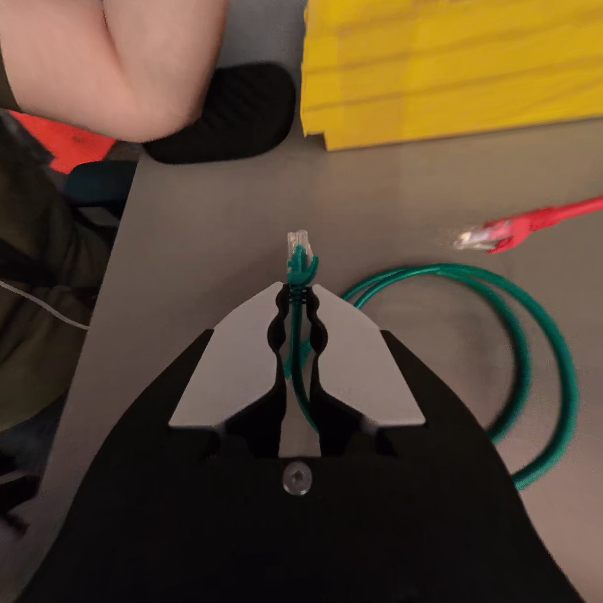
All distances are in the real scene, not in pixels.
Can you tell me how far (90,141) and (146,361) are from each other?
1843mm

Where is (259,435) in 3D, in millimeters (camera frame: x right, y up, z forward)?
(-12, -39, 74)

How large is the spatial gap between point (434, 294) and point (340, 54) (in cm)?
18.3

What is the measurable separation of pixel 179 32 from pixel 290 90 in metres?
0.117

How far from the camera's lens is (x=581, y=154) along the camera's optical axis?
211mm

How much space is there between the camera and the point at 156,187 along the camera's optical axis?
292 mm

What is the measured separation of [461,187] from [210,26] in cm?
24.9

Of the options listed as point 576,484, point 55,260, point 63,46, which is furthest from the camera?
point 55,260

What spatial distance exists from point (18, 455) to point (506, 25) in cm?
69.7

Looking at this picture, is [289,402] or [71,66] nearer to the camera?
[289,402]

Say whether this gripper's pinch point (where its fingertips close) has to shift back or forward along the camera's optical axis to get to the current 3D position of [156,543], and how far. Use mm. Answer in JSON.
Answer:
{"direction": "back", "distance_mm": 103}

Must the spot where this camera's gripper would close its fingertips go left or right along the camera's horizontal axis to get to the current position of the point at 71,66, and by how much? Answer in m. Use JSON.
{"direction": "left", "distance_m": 0.197}

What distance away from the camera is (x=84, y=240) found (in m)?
0.372

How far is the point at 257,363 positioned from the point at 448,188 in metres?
0.236

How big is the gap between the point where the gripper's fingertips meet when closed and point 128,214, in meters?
0.258

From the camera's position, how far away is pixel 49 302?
315 millimetres

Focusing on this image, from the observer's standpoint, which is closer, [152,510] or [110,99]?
[152,510]

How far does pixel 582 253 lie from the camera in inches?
7.49

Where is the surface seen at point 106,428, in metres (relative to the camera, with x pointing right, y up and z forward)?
(-0.166, -0.109, 0.216)

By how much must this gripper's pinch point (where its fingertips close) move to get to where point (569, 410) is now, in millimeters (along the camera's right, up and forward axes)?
(172, -76, 16)

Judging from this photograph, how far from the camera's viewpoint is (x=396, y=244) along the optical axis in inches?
8.64

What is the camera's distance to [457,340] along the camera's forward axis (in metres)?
0.189

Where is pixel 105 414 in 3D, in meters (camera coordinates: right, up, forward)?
(-0.171, -0.098, 0.220)

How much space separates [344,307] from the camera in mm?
108

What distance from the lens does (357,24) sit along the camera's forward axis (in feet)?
0.512

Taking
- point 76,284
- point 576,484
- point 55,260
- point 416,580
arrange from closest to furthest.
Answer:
point 416,580, point 576,484, point 55,260, point 76,284

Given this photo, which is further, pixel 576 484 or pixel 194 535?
pixel 576 484
